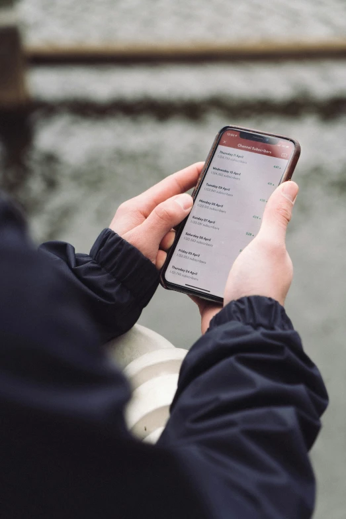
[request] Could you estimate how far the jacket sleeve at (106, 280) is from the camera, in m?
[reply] 0.598 m.
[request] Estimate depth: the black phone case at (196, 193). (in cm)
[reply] 65.4 cm.
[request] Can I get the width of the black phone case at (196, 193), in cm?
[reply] 6.7 cm.
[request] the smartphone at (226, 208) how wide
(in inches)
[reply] 2.3 in.
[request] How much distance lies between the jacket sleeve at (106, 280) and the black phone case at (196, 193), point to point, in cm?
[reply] 11.0 cm.
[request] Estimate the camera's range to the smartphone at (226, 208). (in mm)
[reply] 645 mm.
